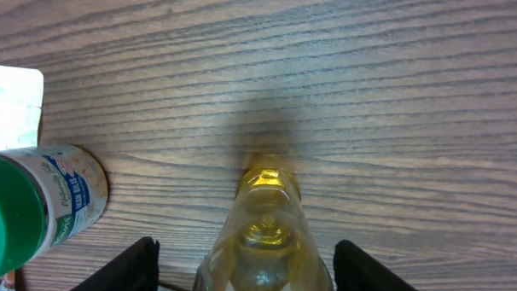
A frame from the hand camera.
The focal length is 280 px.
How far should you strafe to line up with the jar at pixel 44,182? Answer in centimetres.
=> Left by 11.6 cm
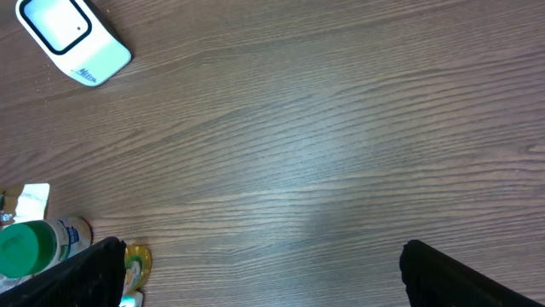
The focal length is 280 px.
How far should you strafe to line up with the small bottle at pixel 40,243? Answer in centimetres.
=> Left by 28.5 cm
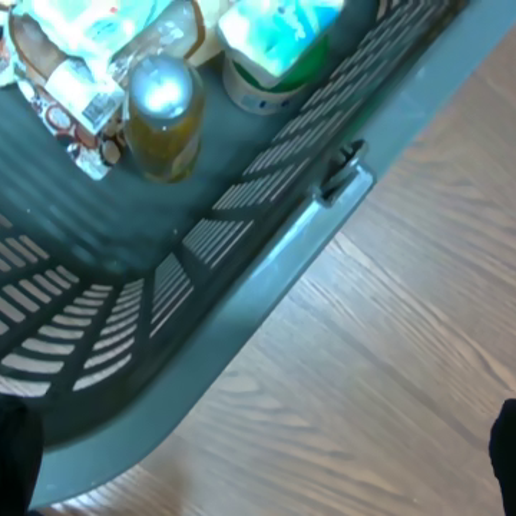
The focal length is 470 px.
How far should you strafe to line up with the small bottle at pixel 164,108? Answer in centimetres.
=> Left by 4.3 cm
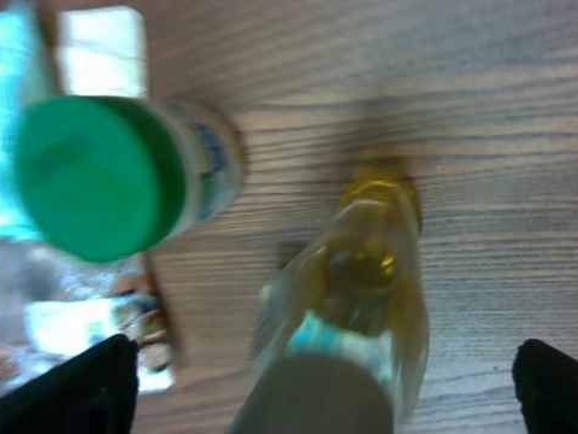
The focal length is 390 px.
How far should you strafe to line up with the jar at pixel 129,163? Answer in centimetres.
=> Left by 7.6 cm
